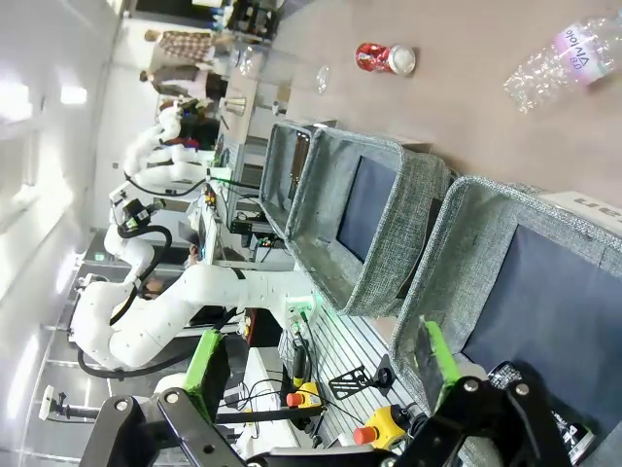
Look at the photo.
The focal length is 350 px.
Of pixel x=137, y=83 and pixel x=229, y=162, the camera is closer to pixel x=229, y=162.
The range from the camera to pixel x=58, y=278 is 335 cm.
Pixel x=59, y=244 sits 341 cm from the camera.
Along the camera's viewing axis, pixel x=332, y=386 is 70 cm out.
